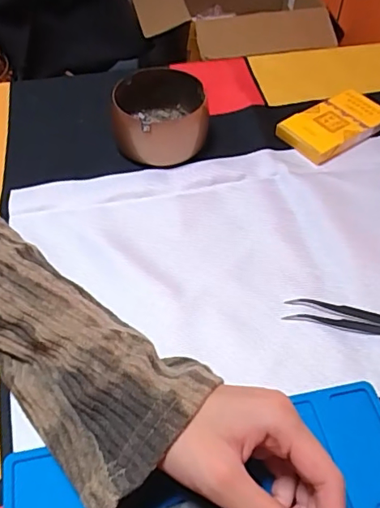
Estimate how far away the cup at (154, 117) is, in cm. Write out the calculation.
Edge pixels: (160, 67), (160, 167)
True size: about 9.2 cm
Size in the image = 167 - 67 = 100 px
Focal length: about 510 px
Depth = focal length * true size / size in the image = 510 * 9.2 / 100 = 46.9 cm
